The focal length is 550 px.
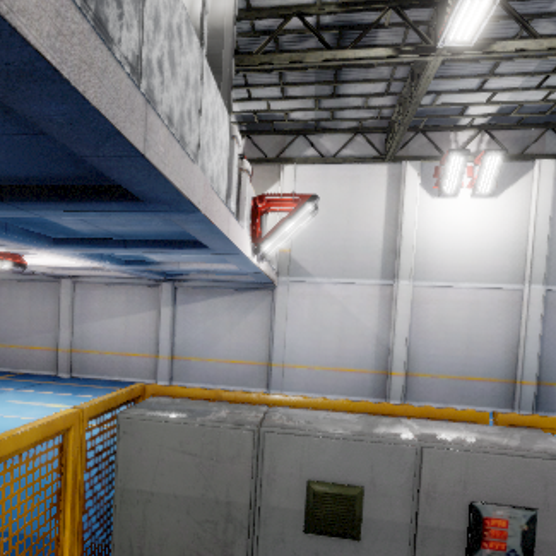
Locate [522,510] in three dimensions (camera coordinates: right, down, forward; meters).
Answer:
(0.99, 0.97, 2.37)

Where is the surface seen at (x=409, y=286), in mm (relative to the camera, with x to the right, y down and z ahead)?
(4111, 413, 19080)

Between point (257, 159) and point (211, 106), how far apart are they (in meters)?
13.6

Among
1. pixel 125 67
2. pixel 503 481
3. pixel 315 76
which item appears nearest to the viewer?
pixel 503 481

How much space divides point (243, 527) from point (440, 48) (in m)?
11.3

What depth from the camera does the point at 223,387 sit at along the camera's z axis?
64.1 feet

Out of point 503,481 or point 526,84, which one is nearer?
point 503,481

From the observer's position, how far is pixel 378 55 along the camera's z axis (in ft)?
39.9

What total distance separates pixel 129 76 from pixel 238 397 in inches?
83.9

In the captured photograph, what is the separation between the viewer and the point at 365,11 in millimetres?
12356

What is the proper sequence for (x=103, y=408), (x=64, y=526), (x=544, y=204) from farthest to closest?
(x=544, y=204) → (x=103, y=408) → (x=64, y=526)

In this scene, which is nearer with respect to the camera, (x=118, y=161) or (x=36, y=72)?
(x=36, y=72)

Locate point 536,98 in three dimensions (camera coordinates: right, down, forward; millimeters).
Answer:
(6936, -4835, 17554)

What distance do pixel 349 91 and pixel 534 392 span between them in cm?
1091

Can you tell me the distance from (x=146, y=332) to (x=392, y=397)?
8.95 m

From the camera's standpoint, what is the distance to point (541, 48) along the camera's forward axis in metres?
12.0

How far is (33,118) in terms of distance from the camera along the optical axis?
3.15 metres

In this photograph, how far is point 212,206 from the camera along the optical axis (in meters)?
6.59

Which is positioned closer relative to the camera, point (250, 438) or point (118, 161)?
point (250, 438)

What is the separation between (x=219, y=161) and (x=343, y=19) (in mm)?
7372

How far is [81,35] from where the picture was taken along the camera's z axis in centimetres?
279

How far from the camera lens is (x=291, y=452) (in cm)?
245

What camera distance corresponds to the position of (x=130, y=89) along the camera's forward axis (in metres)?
3.56
